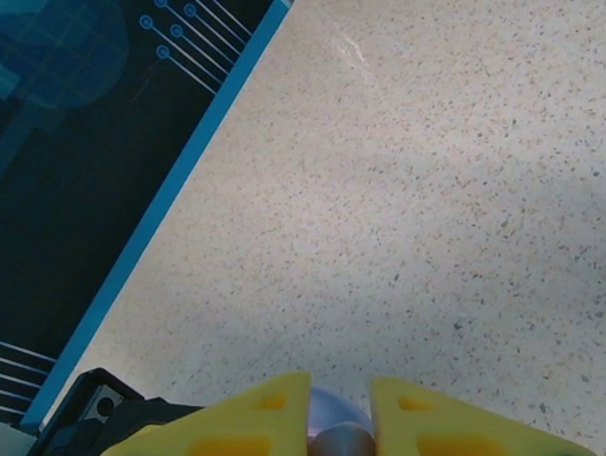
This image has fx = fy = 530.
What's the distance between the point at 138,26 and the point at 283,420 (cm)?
73.1 cm
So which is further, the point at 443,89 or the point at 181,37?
the point at 181,37
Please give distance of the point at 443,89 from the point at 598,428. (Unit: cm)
28.9 cm
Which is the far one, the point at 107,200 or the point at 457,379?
the point at 107,200
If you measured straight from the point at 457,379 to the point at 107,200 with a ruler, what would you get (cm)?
55.8 cm
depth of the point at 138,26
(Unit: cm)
70.7 cm
